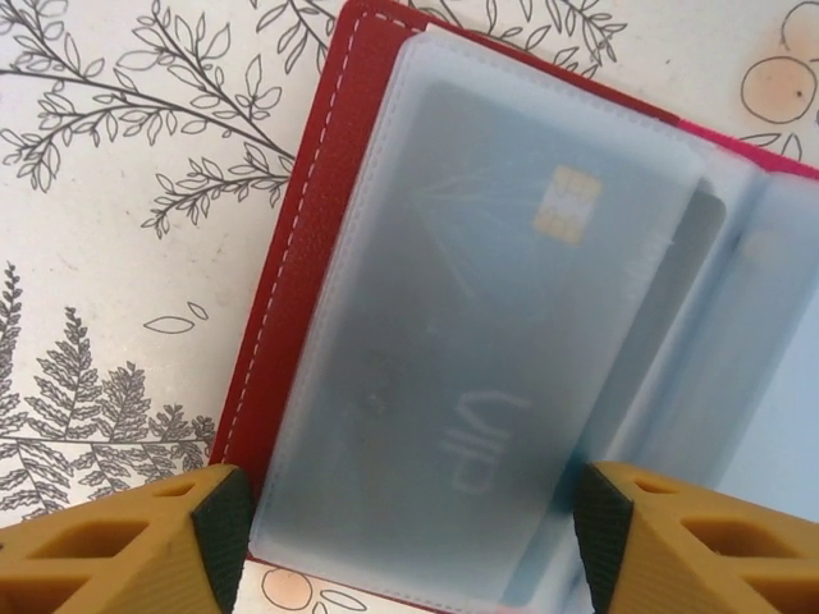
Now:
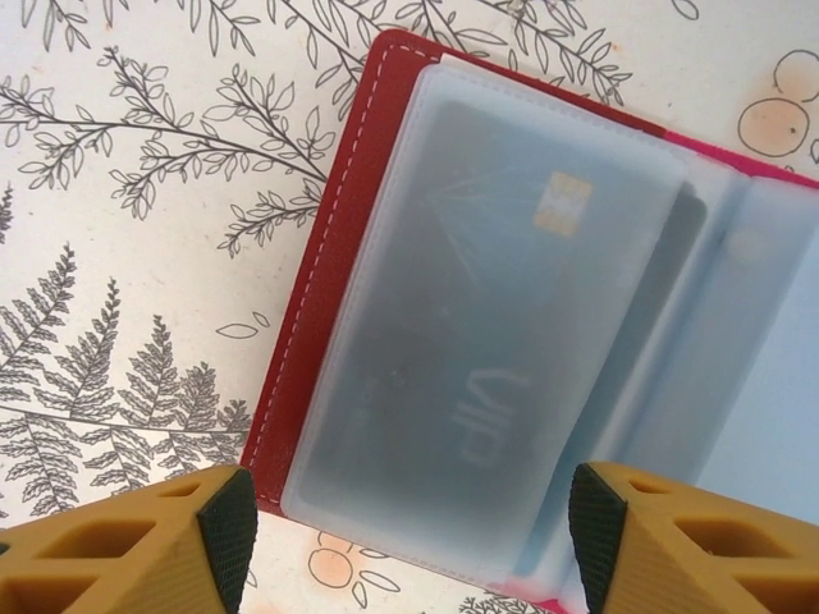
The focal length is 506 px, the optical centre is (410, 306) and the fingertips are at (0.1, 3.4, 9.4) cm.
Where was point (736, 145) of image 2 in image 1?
[739, 111]
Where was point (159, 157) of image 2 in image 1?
[62, 115]
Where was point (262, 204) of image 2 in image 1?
[195, 173]
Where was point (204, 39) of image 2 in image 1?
out of view
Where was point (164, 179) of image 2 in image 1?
[70, 142]
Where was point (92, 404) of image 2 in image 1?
out of view
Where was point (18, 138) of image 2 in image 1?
out of view
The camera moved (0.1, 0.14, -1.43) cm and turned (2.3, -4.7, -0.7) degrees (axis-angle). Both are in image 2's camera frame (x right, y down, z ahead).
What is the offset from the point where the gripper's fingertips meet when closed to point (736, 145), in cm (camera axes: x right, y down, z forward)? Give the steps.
Match in image 1: (739, 111)
Lens distortion: small
With the camera's turn undone = (739, 111) rotated by (-2.3, 4.7, 0.7) degrees = (798, 128)
Shift in x = 798 - 736 = 62 px
Pixels from centre = 798 - 410 = 388 px
Depth = (focal length × move right - pixels from centre × move ahead) / shift = (506 × 0.1 - 388 × (-1.43)) / 62 = (50.6 - (-554.84)) / 62 = 605.44 / 62 = 9.8 cm
Right of the camera = (x - centre x) × depth / focal length = (736 - 410) × 9.8 / 506 = 6.3 cm
Down from the camera = (y - centre y) × depth / focal length = (145 - 306) × 9.8 / 506 = -3.1 cm
From the fingertips = (right, down, depth) - fingertips = (6.3, -3.1, 9.8) - (0.1, 3.4, 9.4) = (6.2, -6.5, 0.4) cm
Between the fingers? no
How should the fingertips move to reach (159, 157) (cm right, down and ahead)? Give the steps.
Match in image 1: (62, 115)
Lens distortion: small
With the camera's turn undone = (62, 115) rotated by (-2.3, 4.7, 0.7) degrees = (126, 143)
Shift in x = 126 - 159 = -33 px
Pixels from centre = 126 - 410 = -284 px
Depth = (focal length × move right - pixels from centre × move ahead) / shift = (506 × 0.1 - (-284) × (-1.43)) / (-33) = (50.6 - 406.12) / (-33) = -355.52 / (-33) = 10.8 cm
Right of the camera = (x - centre x) × depth / focal length = (159 - 410) × 10.8 / 506 = -5.4 cm
Down from the camera = (y - centre y) × depth / focal length = (157 - 306) × 10.8 / 506 = -3.2 cm
From the fingertips = (right, down, depth) - fingertips = (-5.4, -3.2, 10.8) - (0.1, 3.4, 9.4) = (-5.5, -6.6, 1.4) cm
Between the fingers? no
